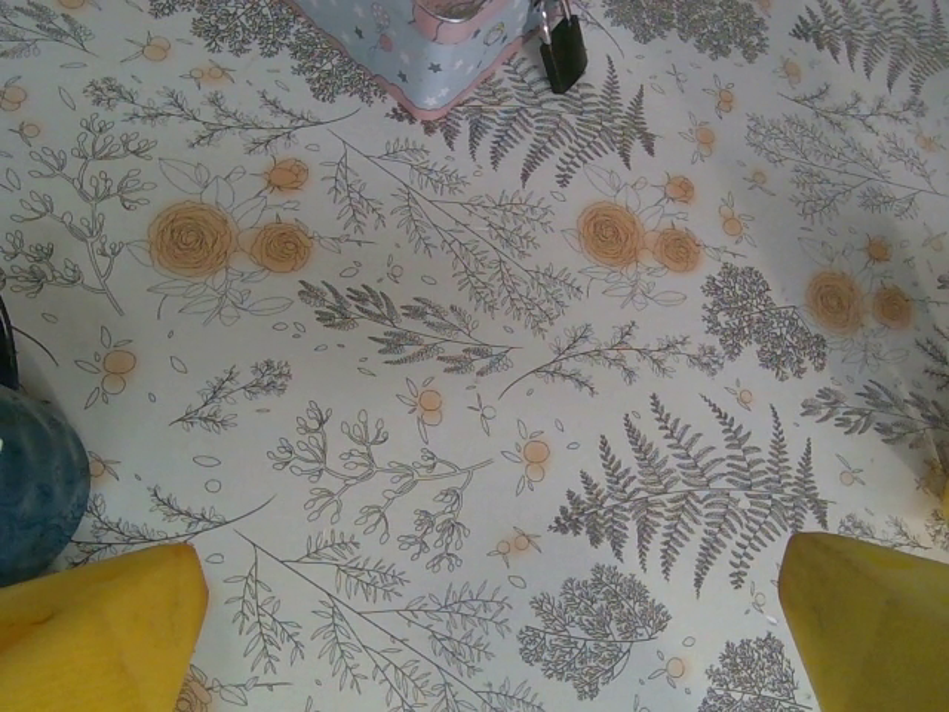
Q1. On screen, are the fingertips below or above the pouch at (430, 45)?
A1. In the photo, the fingertips are below the pouch at (430, 45).

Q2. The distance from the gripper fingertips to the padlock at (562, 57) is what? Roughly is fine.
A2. About 0.31 metres from the padlock at (562, 57).

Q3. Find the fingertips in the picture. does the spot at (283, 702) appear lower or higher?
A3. In the picture, the spot at (283, 702) appears lower than the fingertips.

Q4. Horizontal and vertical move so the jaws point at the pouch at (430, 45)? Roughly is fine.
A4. I'd say 0.02 metres to the left and 0.09 metres up.

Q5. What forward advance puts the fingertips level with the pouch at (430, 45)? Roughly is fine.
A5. 0.23 metres ahead.

